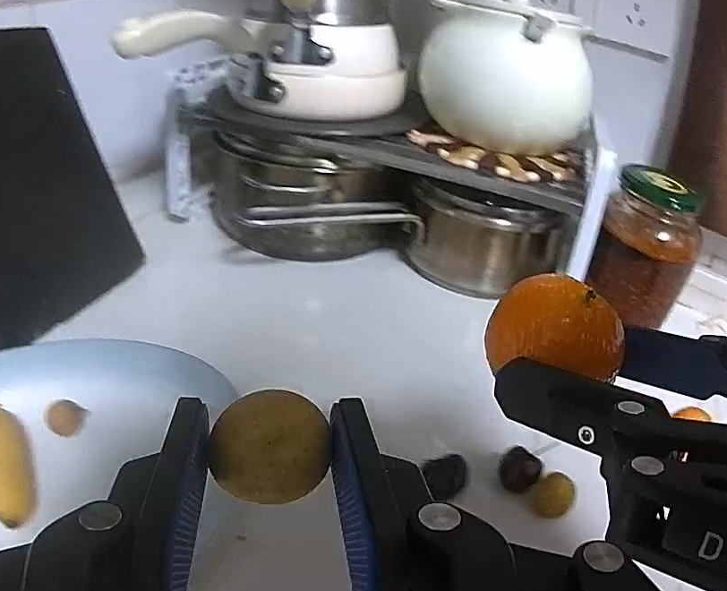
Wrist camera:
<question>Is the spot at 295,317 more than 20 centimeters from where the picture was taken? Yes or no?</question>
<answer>Yes</answer>
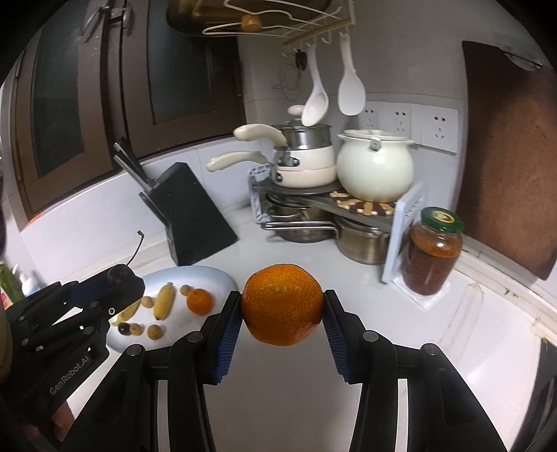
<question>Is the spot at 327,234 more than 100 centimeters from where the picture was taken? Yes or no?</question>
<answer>No</answer>
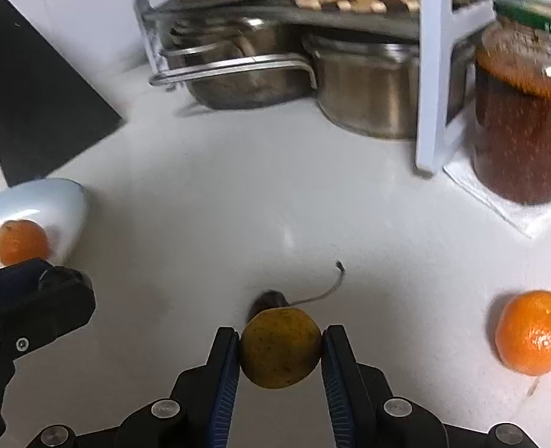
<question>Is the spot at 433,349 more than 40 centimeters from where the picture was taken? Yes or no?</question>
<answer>No</answer>
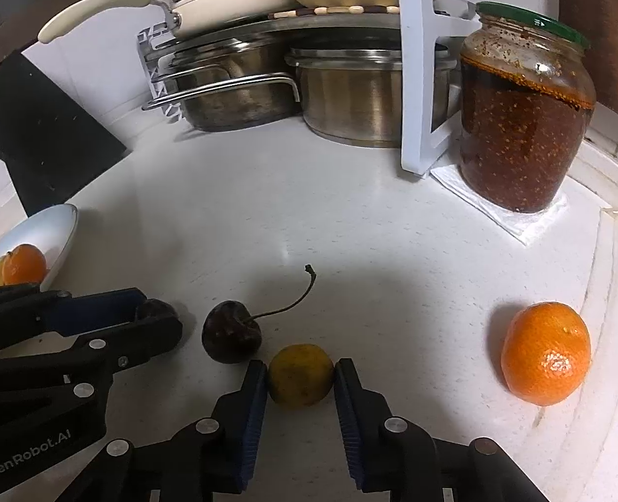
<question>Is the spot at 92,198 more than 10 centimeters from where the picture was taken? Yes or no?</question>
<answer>Yes</answer>
